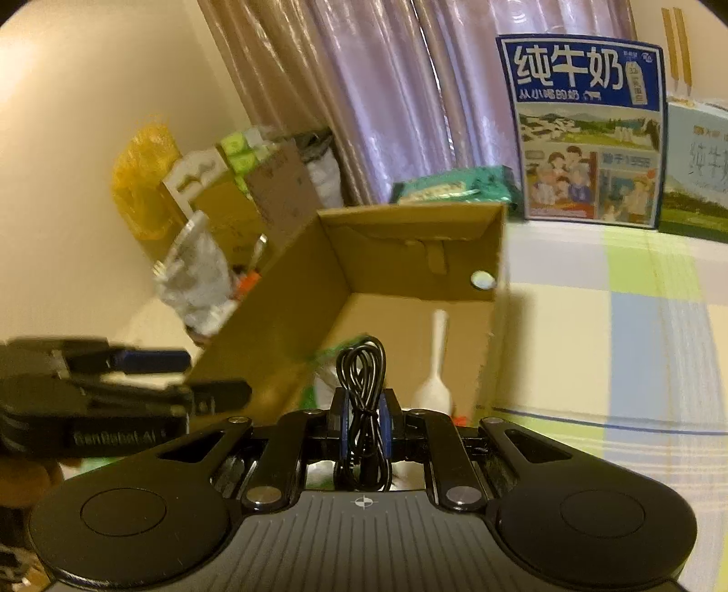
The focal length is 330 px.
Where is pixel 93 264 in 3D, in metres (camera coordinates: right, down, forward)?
(-1.146, -0.212, 1.099)

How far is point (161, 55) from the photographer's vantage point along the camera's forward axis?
1.088 meters

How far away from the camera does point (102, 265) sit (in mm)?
1140

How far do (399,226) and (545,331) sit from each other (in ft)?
0.627

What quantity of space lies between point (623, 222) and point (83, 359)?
2.033ft

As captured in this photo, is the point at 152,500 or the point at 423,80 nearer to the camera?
the point at 152,500

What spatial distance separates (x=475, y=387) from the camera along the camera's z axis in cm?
30.7

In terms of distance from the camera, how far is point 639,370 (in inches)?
9.88

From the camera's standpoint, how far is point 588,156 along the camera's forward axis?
34.8cm

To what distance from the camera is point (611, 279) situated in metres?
0.337

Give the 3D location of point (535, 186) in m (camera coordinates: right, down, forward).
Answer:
(0.248, -0.184, 0.420)

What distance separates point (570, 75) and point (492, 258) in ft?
0.878

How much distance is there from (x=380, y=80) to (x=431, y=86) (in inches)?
9.10

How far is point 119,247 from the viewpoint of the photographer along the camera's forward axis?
3.937ft

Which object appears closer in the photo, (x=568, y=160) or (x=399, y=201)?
(x=568, y=160)

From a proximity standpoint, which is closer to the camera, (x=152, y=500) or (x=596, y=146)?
(x=152, y=500)

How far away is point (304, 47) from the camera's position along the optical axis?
1.135 metres
